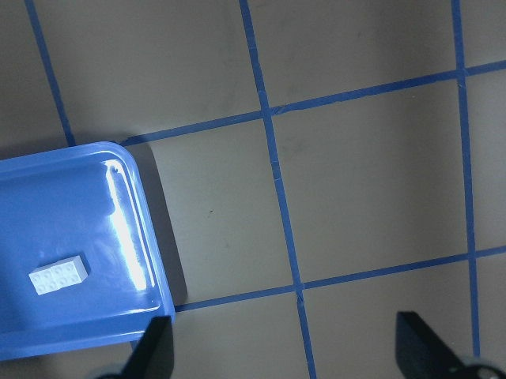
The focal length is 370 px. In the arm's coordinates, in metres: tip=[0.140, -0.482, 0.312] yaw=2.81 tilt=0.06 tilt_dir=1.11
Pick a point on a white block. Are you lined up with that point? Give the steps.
White block: at (66, 272)
Where the gripper would land: (266, 191)
Gap right in the picture ≈ -0.263 m
Gap up in the picture ≈ -0.098 m
Picture right, in the arm's axes = (cos(yaw), sin(yaw)) = (cos(2.81), sin(2.81)) = (-0.946, 0.326)
Picture up, in the arm's axes = (-sin(yaw), cos(yaw)) = (-0.326, -0.946)
Move = gap right × picture right + gap up × picture up = -0.263 × (-0.946, 0.326) + (-0.098) × (-0.326, -0.946) = (0.281, 0.007) m
New position = tip + move = (0.140, -0.482) + (0.281, 0.007) = (0.421, -0.475) m
Distance to move = √(0.281² + 0.007²) = 0.281 m
Lined up (within 0.02 m)? 0.281 ≥ 0.02, so no
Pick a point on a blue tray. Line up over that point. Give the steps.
Blue tray: at (73, 201)
Where the gripper would land: (266, 191)
Gap right in the picture ≈ -0.251 m
Gap up in the picture ≈ -0.007 m
Picture right, in the arm's axes = (cos(yaw), sin(yaw)) = (cos(2.81), sin(2.81)) = (-0.946, 0.326)
Picture up, in the arm's axes = (-sin(yaw), cos(yaw)) = (-0.326, -0.946)
Move = gap right × picture right + gap up × picture up = -0.251 × (-0.946, 0.326) + (-0.007) × (-0.326, -0.946) = (0.240, -0.075) m
New position = tip + move = (0.140, -0.482) + (0.240, -0.075) = (0.380, -0.557) m
Distance to move = √(0.240² + (-0.075)²) = 0.251 m
Lined up before the move (within 0.02 m)? 0.251 ≥ 0.02, so no
